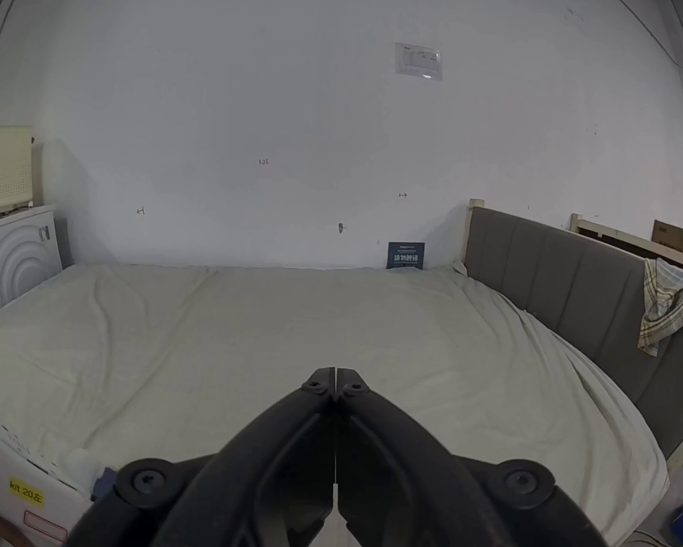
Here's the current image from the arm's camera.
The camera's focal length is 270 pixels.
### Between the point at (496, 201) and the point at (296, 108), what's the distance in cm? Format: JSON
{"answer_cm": 104.6}

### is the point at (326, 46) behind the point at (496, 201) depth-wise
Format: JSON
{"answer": false}

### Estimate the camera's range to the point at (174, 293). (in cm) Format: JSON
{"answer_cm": 82.1}

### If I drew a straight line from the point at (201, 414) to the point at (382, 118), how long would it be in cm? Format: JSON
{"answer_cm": 118.6}

